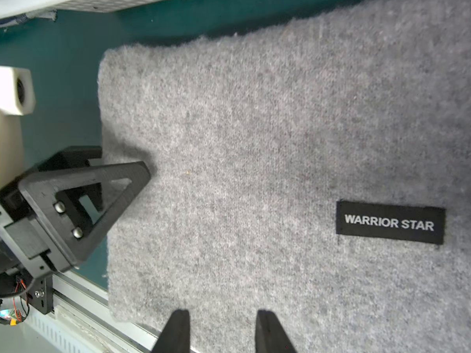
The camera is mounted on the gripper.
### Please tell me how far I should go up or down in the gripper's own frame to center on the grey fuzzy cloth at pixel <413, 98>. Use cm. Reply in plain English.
It's 6.1 centimetres up in the gripper's frame.

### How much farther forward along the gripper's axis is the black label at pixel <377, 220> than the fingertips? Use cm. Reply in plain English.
6.8 centimetres from the fingertips.

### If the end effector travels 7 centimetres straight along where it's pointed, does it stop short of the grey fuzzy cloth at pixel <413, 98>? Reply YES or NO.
YES.

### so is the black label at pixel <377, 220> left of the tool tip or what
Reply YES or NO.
NO.

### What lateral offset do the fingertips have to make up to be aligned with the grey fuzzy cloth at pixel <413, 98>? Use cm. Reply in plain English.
It's 10.7 centimetres to the right.

